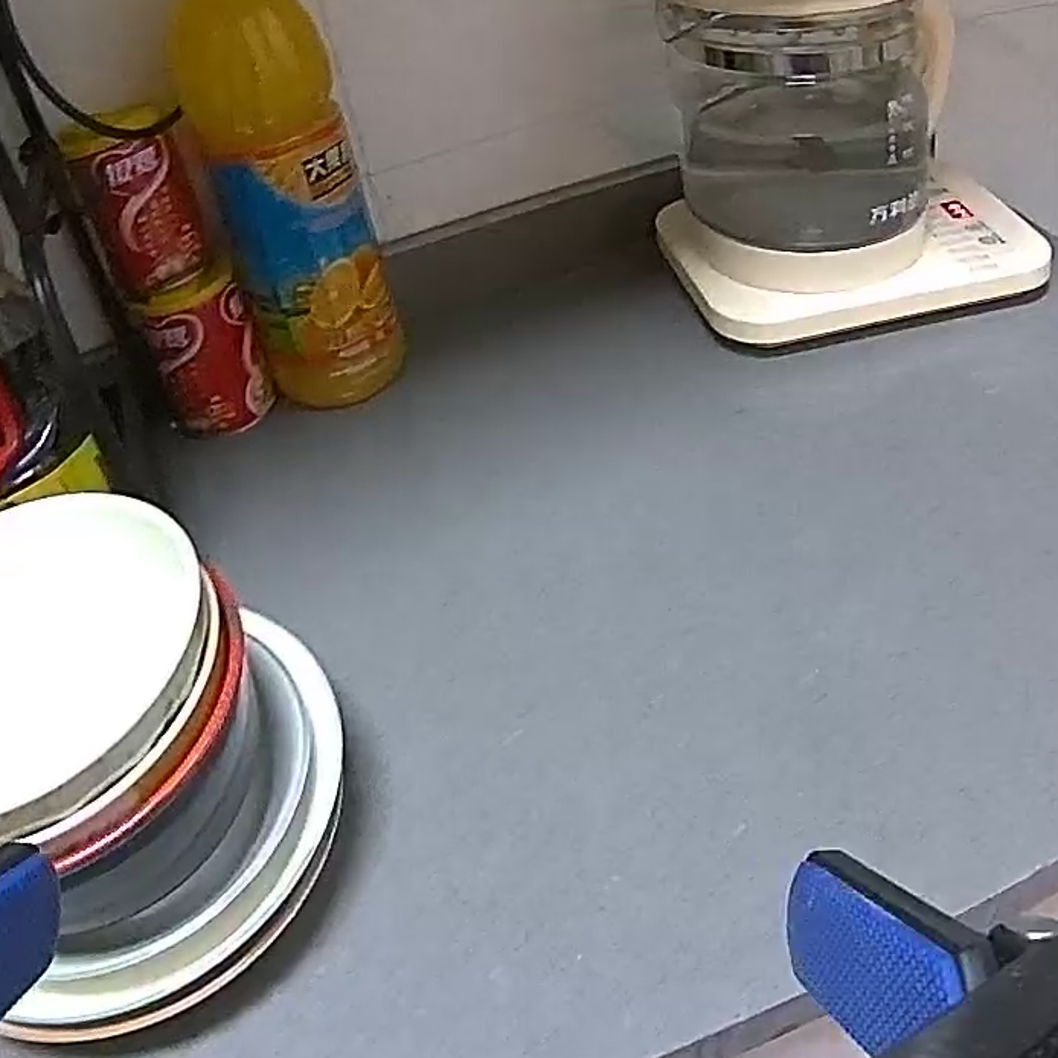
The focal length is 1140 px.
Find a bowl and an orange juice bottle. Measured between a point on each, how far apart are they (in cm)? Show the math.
Bowl: pixel (20, 666), depth ≈ 38.1 cm
Orange juice bottle: pixel (249, 61), depth ≈ 52.1 cm
Offset in the image plane ≈ 29.2 cm
Depth offset = 52.1 − 38.1 = 14.0 cm
Total distance = √(offset in the image plane² + depth offset²) = √(29.2² + 14.0²) = 32.4 cm
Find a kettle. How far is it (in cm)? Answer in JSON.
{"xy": [808, 48], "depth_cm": 48.8}
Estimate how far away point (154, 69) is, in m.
0.59
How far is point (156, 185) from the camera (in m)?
0.57
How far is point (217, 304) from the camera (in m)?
0.61
